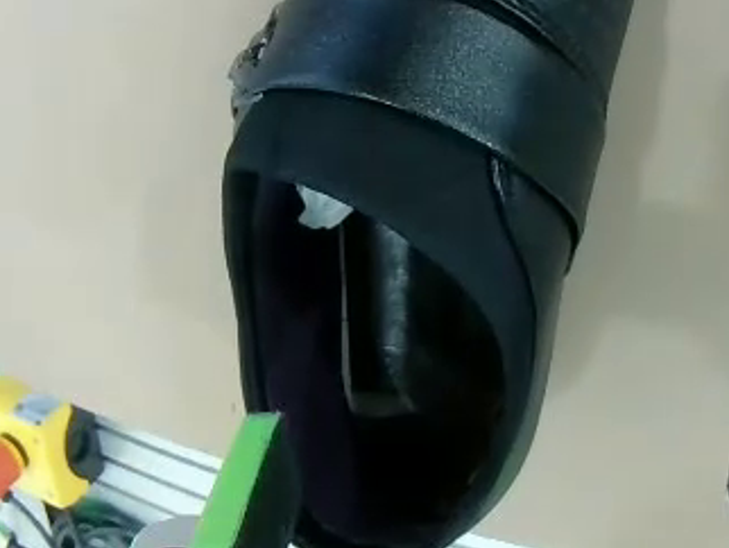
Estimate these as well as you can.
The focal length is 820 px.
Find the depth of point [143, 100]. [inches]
10.6 inches, roughly.
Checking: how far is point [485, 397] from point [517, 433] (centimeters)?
Somewhere around 1.3 centimeters.
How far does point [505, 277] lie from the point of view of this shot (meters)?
0.139 meters.
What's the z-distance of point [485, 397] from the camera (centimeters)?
It's 16.7 centimeters away.
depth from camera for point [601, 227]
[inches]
8.8 inches or so.
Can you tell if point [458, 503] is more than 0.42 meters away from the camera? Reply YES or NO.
NO
